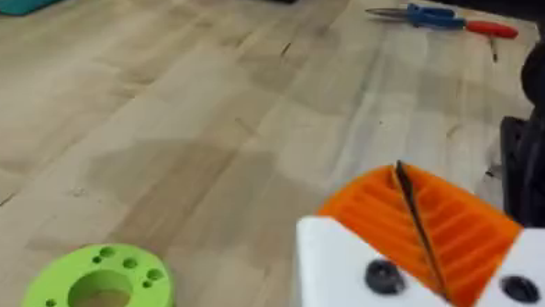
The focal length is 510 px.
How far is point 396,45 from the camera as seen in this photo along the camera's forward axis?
2.385ft

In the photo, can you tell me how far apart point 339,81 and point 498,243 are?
1.650ft

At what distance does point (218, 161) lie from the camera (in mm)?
461

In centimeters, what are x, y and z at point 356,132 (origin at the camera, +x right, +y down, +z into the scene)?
(8.8, -2.2, 52.6)

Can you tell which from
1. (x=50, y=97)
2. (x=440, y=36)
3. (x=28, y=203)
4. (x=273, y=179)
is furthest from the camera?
(x=440, y=36)

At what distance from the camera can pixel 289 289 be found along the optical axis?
1.150 ft

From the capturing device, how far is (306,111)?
1.807 feet

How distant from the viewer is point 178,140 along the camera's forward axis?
19.02 inches

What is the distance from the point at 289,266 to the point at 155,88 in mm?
283

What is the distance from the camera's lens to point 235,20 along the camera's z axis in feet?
2.440

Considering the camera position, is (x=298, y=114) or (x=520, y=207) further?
(x=298, y=114)

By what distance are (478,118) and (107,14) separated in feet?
1.670

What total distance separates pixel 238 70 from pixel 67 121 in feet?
0.696

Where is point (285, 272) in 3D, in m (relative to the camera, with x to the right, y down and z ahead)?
(0.010, 0.086, 0.362)

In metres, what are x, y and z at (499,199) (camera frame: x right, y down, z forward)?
(0.206, 0.042, 0.458)

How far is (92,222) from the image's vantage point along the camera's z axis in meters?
0.383

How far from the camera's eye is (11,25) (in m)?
0.654

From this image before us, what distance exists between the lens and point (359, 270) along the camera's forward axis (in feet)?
0.388

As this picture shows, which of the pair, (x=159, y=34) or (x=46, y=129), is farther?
(x=159, y=34)

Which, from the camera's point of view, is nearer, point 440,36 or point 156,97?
point 156,97

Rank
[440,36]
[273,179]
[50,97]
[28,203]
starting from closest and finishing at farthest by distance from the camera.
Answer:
[28,203] < [273,179] < [50,97] < [440,36]

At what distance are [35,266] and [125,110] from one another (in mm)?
210

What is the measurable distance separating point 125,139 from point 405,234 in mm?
383
